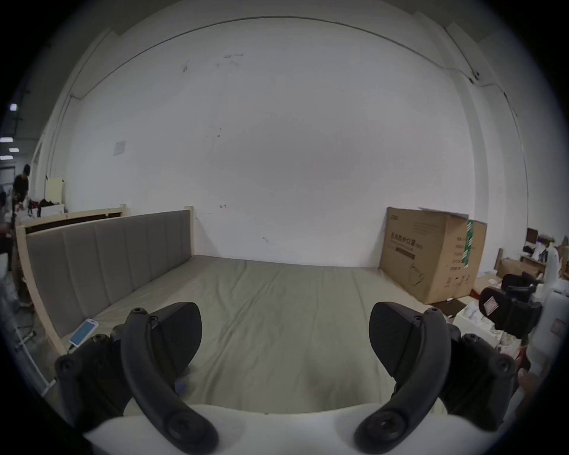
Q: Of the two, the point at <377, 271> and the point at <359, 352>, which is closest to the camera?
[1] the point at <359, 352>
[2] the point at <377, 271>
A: [1] the point at <359, 352>
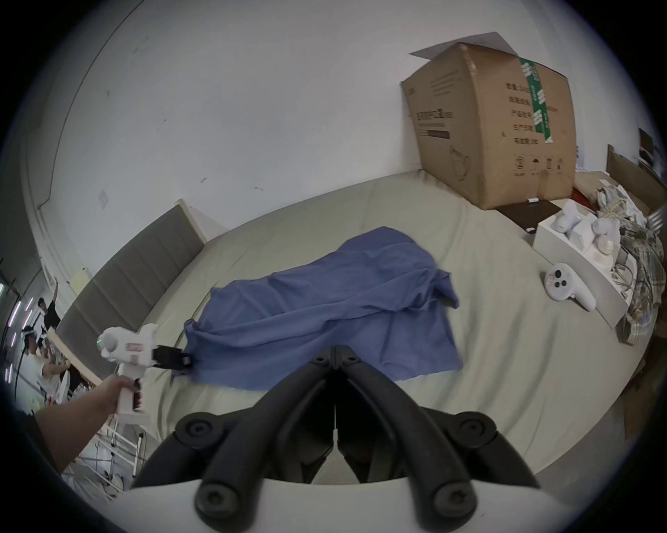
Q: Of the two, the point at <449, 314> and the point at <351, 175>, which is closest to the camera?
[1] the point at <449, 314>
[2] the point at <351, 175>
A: [1] the point at <449, 314>
